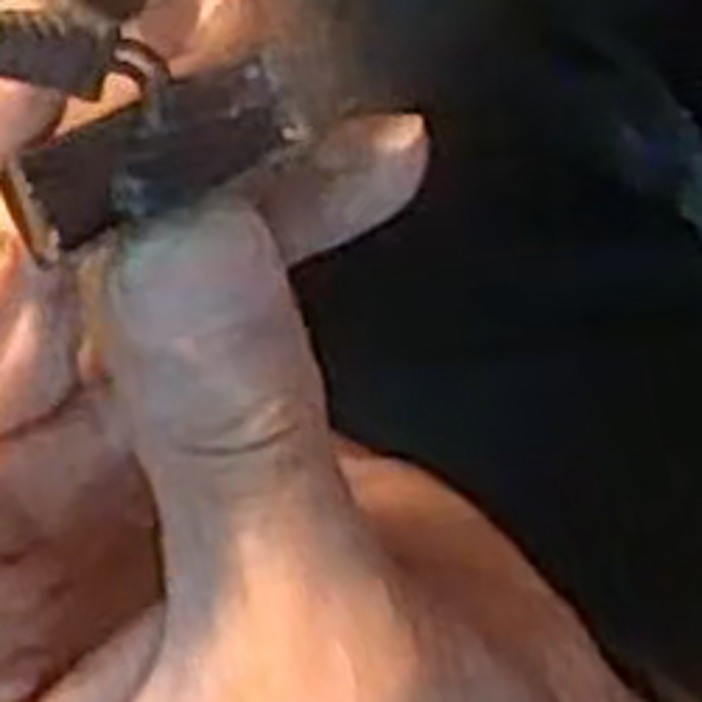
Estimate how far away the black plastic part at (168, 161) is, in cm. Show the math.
Edges: (15, 222), (282, 88)
Physical span ≈ 3.1 cm
Span in the image = sqrt((282 - 15)^2 + (222 - 88)^2) = 299 px
Focal length ≈ 2020 px
Depth = focal length * physical span / span in the image = 2020 * 3.1 / 299 = 20.9 cm
